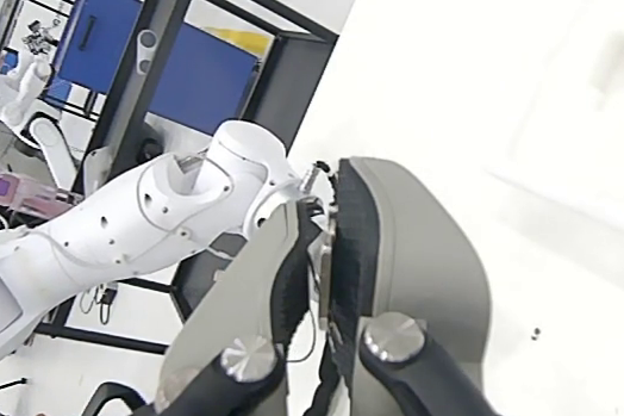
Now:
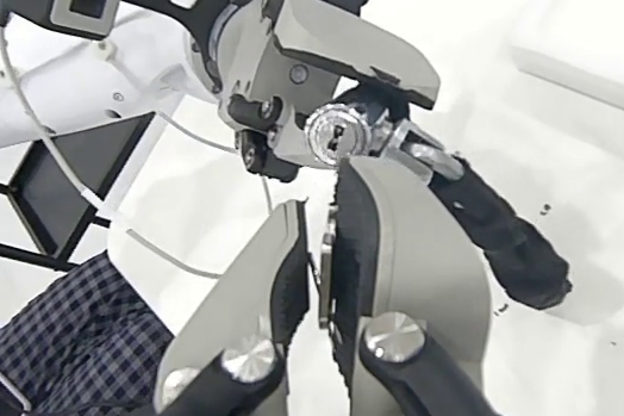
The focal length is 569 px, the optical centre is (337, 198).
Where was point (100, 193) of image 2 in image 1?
hidden
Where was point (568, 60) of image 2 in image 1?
[533, 184]
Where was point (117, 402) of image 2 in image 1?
out of view
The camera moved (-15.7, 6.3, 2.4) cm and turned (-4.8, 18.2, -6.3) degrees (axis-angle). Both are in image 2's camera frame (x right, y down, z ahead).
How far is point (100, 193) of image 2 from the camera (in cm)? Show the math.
Same point in image 1: hidden, so can't triangulate
Depth by eye ~ 107.7 cm
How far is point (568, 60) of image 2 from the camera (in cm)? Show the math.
Same point in image 1: (533, 184)
Lens distortion: small
Corrected for the turn = (533, 184) rotated by (4.8, -18.2, 6.3) degrees = (349, 149)
Shift in x = 349 - 568 = -219 px
Pixels from centre = 349 - 337 = 12 px
Depth = (focal length * move right - pixels from centre * move ahead) / shift = (569 * (-15.7) - 12 * 2.4) / (-219) = (-8933.3 - 28.8) / (-219) = -8962.1 / (-219) = 40.9 cm
